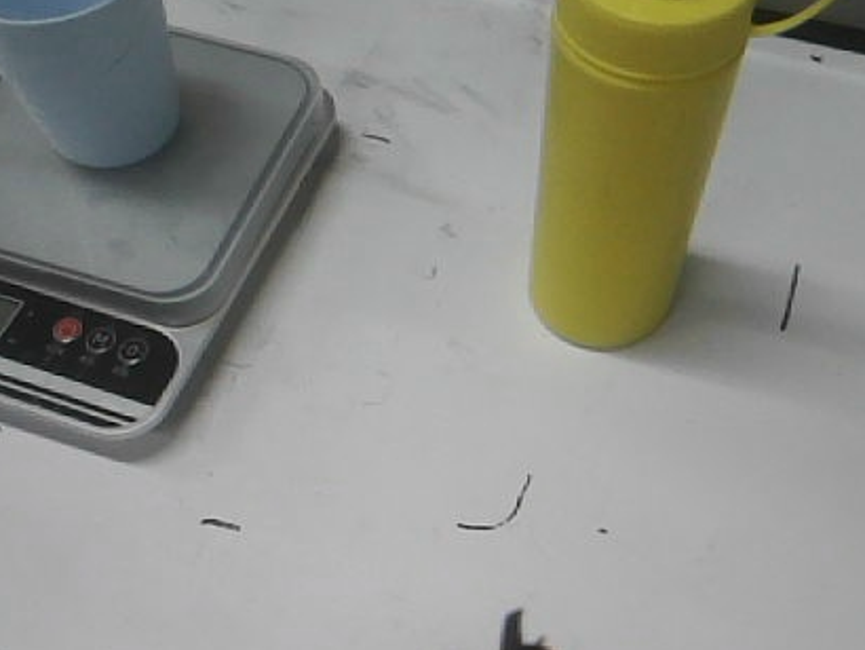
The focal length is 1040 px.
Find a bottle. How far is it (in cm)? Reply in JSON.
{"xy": [648, 43], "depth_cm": 30.7}
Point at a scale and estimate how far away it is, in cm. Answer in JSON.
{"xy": [53, 296], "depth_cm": 42.6}
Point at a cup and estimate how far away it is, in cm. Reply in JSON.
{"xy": [77, 39], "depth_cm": 36.9}
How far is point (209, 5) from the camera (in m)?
0.546
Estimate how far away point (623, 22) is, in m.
0.304
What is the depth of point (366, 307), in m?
0.453
